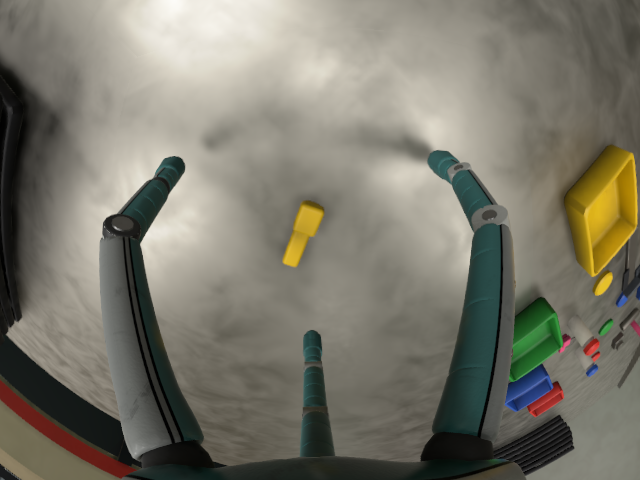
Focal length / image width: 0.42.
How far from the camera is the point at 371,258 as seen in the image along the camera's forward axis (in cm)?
21.8

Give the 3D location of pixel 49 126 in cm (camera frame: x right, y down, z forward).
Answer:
(-25.0, -10.5, 14.4)

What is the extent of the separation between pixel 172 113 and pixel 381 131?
145 mm

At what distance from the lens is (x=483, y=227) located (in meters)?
0.078

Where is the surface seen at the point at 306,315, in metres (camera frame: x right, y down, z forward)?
(-0.013, 0.072, 0.251)

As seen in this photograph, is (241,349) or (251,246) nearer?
(251,246)

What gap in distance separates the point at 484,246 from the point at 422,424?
541 mm

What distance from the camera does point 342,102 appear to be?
15.7cm

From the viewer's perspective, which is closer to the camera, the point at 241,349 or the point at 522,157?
the point at 522,157

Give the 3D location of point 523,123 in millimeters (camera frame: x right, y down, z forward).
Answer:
(159, -91, 156)

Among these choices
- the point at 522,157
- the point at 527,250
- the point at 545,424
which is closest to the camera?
the point at 522,157

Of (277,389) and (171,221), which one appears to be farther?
(277,389)

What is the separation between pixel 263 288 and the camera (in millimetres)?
234

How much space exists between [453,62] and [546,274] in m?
0.253

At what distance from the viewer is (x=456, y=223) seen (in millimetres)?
202

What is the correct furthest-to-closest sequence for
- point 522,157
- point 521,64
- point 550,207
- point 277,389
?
point 277,389 > point 550,207 > point 522,157 > point 521,64

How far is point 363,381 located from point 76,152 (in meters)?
0.409

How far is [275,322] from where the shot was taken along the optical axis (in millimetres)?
257

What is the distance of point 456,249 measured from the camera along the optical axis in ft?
0.704

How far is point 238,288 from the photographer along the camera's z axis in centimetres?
23.4

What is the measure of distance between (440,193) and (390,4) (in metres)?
0.140

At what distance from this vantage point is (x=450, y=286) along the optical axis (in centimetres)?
23.6

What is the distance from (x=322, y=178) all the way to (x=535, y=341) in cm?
39.7
